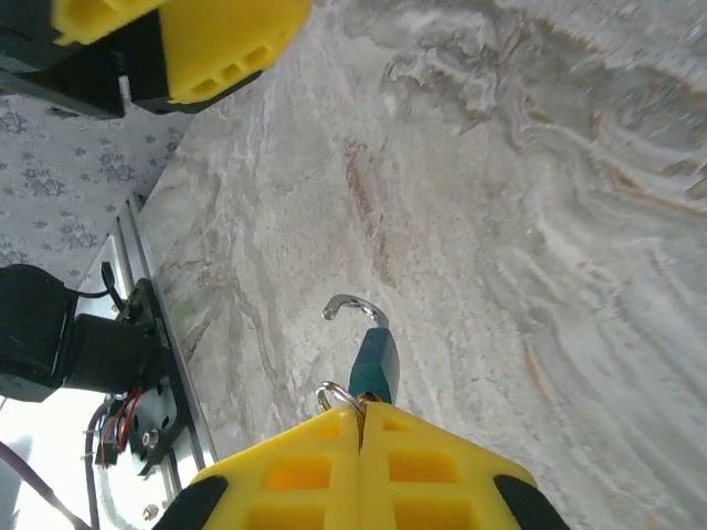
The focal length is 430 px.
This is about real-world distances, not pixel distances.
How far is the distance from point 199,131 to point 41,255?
1.018ft

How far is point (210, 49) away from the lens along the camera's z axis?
15.5 centimetres

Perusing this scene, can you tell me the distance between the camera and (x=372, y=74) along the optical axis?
30.4 centimetres

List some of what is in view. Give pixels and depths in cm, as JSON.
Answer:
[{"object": "small teal padlock", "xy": [373, 359], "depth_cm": 11.5}]

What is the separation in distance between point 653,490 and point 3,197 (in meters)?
0.693

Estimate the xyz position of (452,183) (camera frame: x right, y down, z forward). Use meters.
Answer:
(0.050, -0.042, 0.223)

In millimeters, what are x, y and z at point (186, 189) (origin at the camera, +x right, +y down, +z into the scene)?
(-185, -84, 471)

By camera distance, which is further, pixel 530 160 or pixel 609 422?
pixel 530 160

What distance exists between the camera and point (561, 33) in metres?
0.207

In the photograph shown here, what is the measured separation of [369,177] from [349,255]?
5.2cm

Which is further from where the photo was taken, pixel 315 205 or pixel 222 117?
pixel 222 117

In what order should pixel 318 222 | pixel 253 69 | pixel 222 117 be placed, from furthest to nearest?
pixel 222 117, pixel 318 222, pixel 253 69

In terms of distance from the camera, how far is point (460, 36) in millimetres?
255

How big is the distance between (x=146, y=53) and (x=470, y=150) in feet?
0.499

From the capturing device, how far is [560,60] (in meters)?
0.203

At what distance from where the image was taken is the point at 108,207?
61.0 cm

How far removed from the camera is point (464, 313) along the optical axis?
0.640 ft

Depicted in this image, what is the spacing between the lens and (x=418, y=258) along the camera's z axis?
22.3 cm
